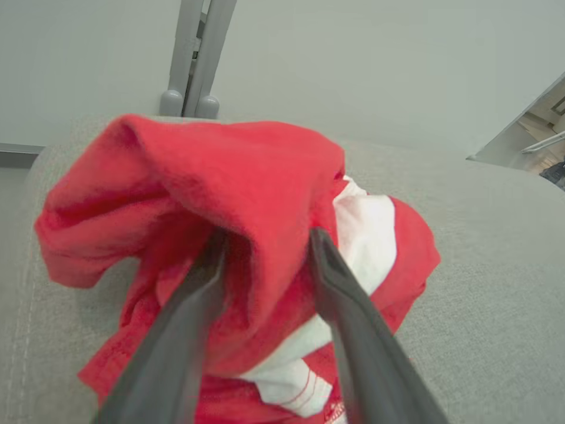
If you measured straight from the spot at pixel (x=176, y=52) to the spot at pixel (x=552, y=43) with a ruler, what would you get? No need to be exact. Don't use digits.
eighty-eight centimetres
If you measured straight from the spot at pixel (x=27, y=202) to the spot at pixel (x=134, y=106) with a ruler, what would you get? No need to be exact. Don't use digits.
thirty-eight centimetres
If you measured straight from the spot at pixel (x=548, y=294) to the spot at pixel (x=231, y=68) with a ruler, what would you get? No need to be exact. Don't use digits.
fifty-five centimetres
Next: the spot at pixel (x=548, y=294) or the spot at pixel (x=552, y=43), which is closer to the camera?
the spot at pixel (x=548, y=294)
